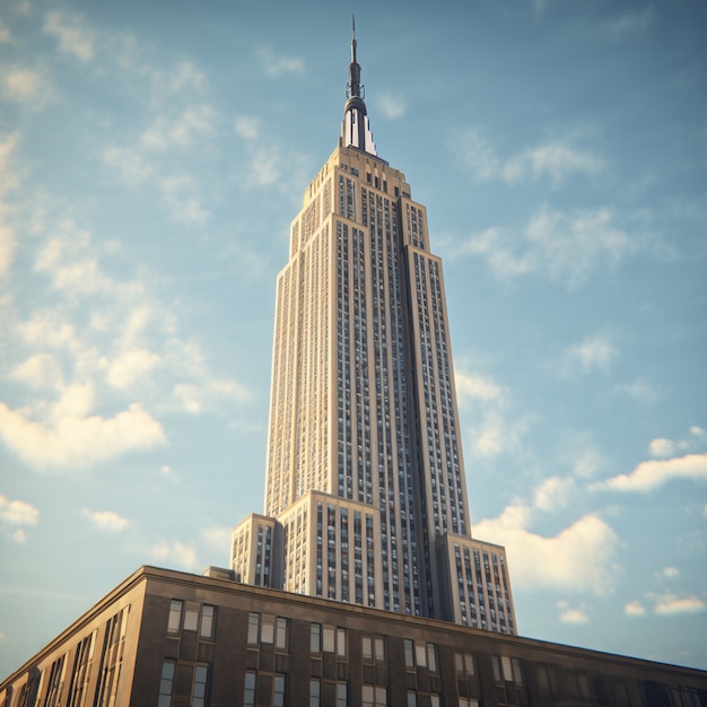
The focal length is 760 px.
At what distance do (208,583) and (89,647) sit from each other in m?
12.8

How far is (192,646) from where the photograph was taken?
178ft

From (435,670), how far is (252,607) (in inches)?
667

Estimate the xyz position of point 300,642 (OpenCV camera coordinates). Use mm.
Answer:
(-4069, 22359, 58719)

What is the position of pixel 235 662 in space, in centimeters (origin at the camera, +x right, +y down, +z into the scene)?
(-861, 2255, 5531)

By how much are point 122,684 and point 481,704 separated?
1164 inches

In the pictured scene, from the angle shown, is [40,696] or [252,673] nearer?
[252,673]

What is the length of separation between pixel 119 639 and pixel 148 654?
458 cm

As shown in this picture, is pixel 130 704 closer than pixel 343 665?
Yes

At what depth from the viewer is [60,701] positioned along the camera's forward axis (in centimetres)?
6394

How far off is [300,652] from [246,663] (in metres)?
4.61

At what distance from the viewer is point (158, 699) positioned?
169 feet

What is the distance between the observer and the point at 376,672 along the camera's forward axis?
200 feet

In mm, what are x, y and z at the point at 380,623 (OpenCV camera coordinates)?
(2210, 22521, 63094)

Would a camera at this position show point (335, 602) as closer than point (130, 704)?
No

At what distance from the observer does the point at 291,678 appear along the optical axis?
186ft

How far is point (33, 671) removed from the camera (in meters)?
74.6

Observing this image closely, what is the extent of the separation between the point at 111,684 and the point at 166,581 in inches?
312

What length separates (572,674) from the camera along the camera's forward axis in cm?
6881

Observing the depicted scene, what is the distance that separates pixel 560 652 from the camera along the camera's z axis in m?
69.5

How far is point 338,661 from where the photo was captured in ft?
195
